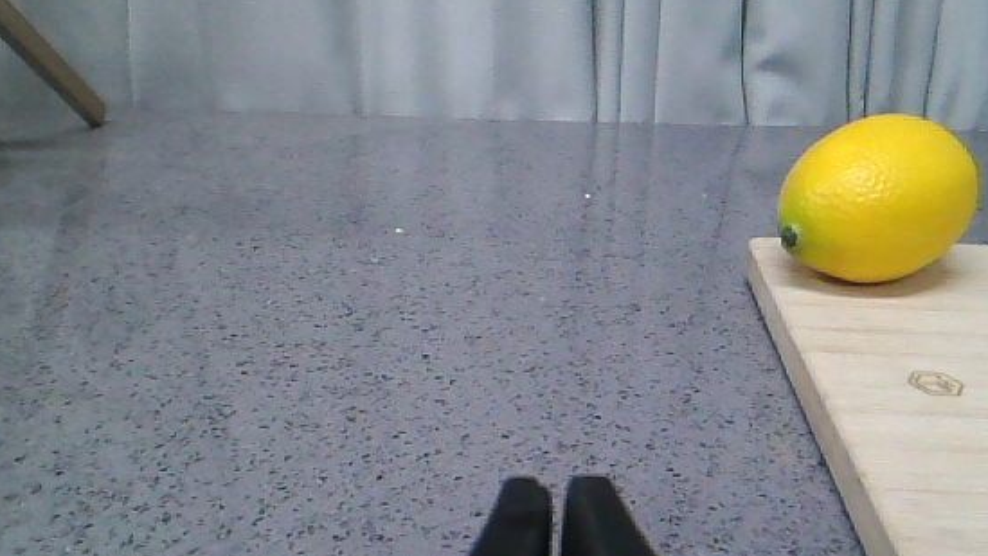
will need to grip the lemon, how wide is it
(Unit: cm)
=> 7.7 cm
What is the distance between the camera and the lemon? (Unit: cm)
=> 33.8 cm
